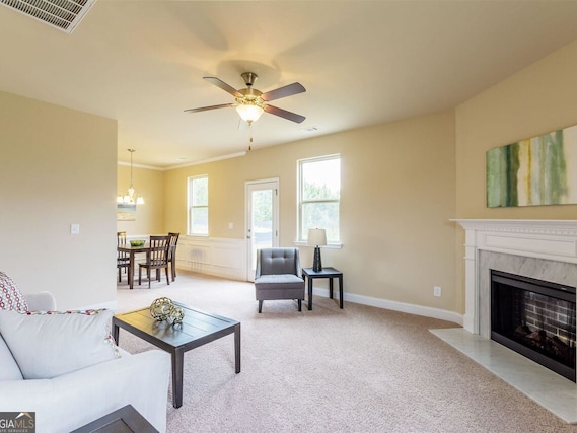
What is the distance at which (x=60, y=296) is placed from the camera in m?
3.67

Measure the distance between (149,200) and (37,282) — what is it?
173 inches

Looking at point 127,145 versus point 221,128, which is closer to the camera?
point 221,128

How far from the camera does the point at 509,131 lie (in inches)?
110

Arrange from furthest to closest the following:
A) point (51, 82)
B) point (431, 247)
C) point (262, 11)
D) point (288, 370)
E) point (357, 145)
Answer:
point (357, 145) → point (431, 247) → point (51, 82) → point (288, 370) → point (262, 11)

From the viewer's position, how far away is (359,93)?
3.17 metres

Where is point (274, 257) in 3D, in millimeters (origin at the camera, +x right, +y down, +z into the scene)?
(-214, 625, 4496)

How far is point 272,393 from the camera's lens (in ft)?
7.04

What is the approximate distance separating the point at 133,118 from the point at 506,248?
472cm

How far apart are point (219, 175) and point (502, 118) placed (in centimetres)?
519

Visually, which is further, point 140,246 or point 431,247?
point 140,246

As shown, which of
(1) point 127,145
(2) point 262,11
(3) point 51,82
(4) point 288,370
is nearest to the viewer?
(2) point 262,11

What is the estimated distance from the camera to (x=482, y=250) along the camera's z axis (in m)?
3.11

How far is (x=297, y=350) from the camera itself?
9.38 feet

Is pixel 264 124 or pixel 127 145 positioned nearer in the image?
pixel 264 124

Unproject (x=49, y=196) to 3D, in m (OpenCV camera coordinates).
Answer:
(-2.89, -0.25, 3.60)

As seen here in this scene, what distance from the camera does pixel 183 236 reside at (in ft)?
24.3

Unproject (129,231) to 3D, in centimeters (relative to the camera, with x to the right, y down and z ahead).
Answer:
(-392, 38, 730)

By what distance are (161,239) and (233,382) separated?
4.18 m

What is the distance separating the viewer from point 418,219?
3.85 metres

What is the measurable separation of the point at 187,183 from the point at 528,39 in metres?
6.78

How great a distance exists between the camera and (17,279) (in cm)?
335

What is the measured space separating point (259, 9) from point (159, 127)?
3.03m
